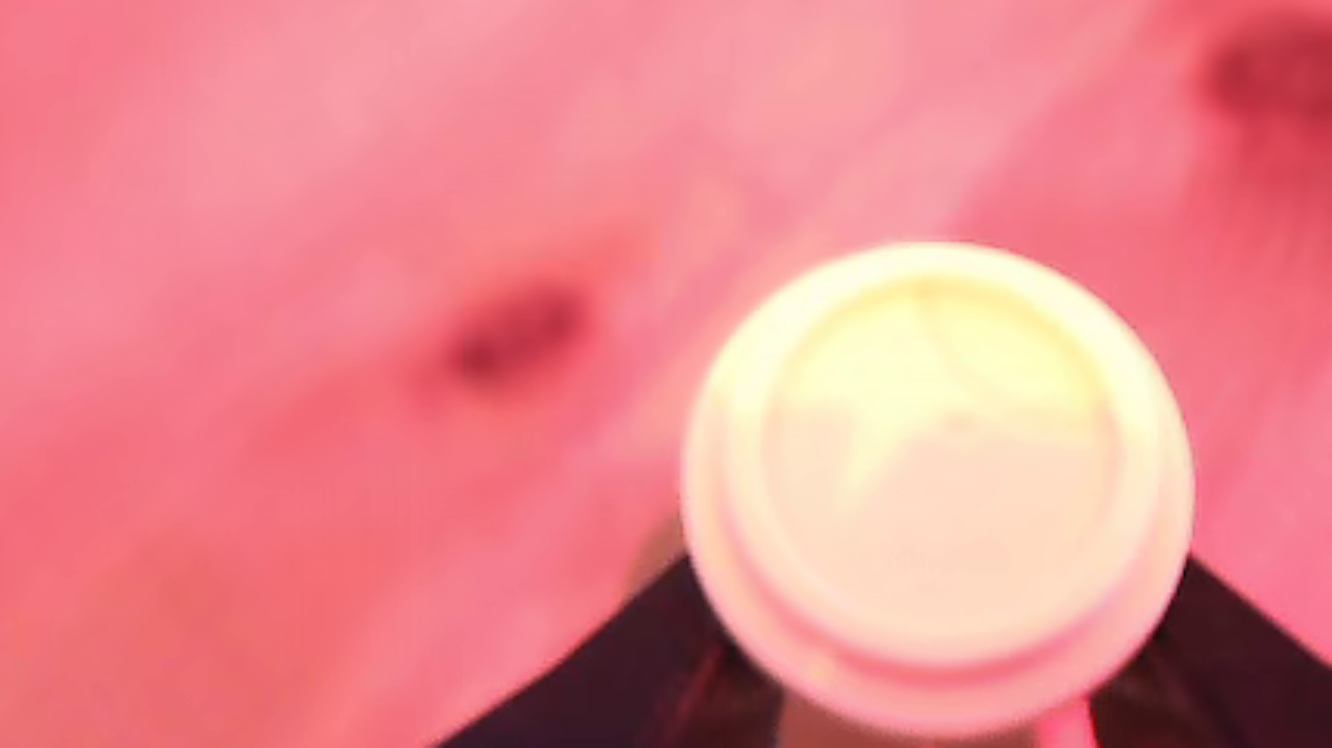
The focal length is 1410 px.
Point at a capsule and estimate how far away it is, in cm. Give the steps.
Pixel: (939, 488)
Opposite edges: (681, 491), (1193, 491)
Size in the image = 1193 - 681 = 512 px
Actual size ≈ 3.5 cm
Distance from the camera = focal length × actual size / size in the image = 1410 × 3.5 / 512 = 9.6 cm
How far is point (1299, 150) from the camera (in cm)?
18.2
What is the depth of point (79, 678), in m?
0.147
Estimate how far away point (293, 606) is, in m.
0.151
